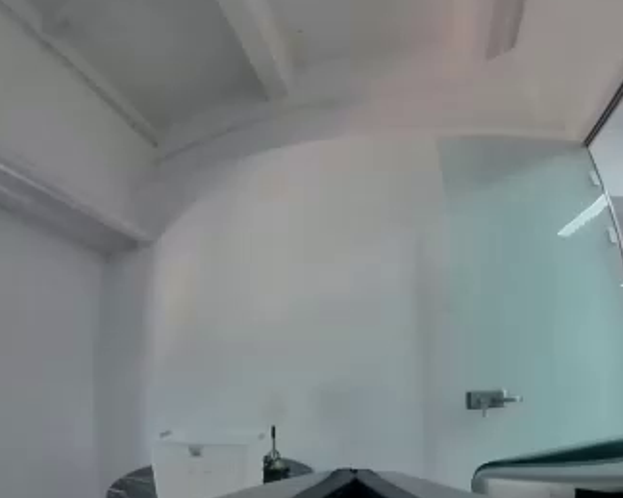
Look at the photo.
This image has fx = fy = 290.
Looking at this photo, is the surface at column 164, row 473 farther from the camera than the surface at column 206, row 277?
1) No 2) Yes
1) No
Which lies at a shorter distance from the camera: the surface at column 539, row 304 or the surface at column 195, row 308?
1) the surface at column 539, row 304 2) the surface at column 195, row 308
1) the surface at column 539, row 304
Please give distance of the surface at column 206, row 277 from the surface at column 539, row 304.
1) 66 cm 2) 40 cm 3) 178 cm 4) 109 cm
3) 178 cm
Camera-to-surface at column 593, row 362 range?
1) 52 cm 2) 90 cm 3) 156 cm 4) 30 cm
2) 90 cm
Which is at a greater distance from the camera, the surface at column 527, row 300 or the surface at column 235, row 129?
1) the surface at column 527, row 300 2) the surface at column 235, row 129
2) the surface at column 235, row 129
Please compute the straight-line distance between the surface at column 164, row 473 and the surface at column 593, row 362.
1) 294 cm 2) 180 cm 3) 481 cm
2) 180 cm
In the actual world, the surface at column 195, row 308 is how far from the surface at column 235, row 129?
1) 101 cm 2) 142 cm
2) 142 cm
